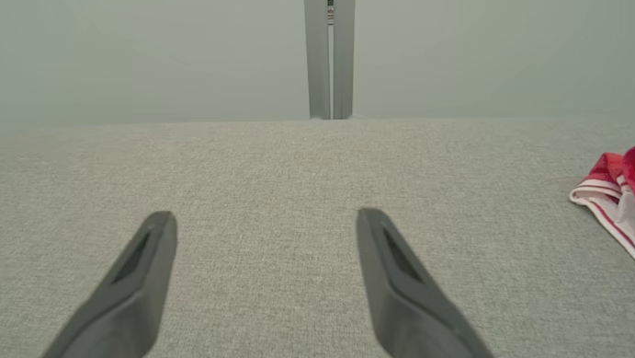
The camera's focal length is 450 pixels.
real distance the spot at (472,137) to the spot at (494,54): 366 mm
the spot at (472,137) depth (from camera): 433 mm
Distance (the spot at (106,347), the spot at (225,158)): 340 mm
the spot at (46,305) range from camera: 253 mm
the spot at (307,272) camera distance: 273 mm
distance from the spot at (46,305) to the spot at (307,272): 160 mm
